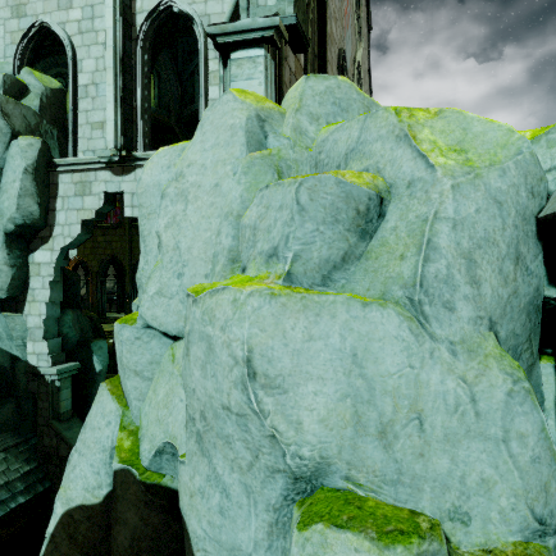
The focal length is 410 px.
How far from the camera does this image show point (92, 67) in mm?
13330

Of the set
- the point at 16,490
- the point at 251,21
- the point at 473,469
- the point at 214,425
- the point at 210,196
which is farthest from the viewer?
the point at 16,490

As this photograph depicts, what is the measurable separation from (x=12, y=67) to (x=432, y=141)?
15378 mm

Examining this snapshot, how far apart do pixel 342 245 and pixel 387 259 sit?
1.54 ft

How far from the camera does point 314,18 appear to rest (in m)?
10.7

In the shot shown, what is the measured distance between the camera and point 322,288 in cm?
402

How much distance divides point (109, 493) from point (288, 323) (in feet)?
16.4

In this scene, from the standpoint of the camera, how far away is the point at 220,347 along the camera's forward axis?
3.69 meters

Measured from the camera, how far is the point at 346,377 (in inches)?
134

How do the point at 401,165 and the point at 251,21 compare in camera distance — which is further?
the point at 251,21

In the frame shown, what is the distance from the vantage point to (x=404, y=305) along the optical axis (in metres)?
3.56

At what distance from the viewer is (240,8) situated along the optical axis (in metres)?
6.66

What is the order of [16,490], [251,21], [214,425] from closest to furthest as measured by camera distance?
[214,425] → [251,21] → [16,490]

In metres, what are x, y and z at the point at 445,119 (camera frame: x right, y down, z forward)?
(1.78, -1.67, 4.15)

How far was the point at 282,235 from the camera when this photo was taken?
412cm

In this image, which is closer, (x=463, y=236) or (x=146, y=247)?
(x=463, y=236)

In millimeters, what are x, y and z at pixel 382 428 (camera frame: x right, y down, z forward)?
(880, 1242, 3353)

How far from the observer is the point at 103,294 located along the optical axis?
1298 inches

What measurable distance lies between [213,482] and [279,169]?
12.3 ft

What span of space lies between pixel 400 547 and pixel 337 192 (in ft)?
9.39

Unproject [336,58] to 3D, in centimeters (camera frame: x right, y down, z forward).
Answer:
(191, -702, 1281)

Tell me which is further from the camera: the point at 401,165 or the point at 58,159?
the point at 58,159

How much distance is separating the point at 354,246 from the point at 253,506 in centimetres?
253
